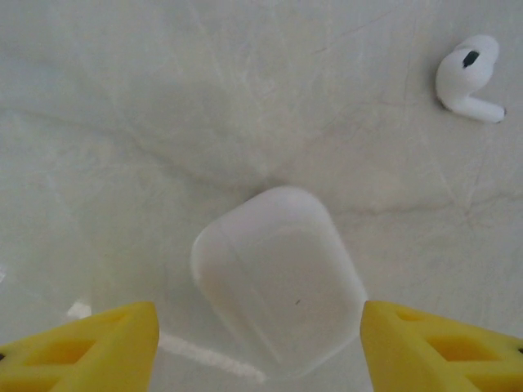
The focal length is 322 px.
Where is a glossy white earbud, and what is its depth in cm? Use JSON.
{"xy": [470, 78], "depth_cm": 10.1}
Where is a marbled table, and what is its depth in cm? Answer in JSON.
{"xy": [164, 98], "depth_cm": 9.2}
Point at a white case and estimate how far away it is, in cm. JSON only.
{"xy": [278, 282], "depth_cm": 9.3}
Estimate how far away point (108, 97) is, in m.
0.09
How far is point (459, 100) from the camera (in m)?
0.11
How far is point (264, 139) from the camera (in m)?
0.10
